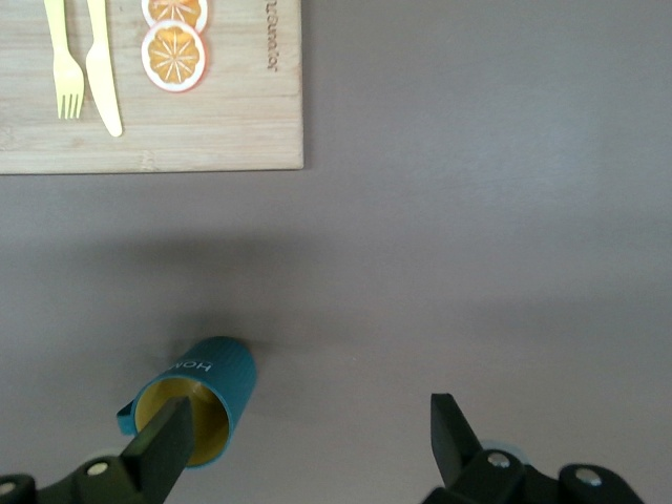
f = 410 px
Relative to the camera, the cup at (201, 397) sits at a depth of 0.387 m.
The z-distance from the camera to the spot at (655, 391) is 0.403 m.
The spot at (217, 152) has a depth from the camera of 0.366 m.
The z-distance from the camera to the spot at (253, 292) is 0.400 m.
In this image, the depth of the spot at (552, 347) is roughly 0.400 m.
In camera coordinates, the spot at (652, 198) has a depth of 0.378 m.
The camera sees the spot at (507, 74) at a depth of 0.367 m.
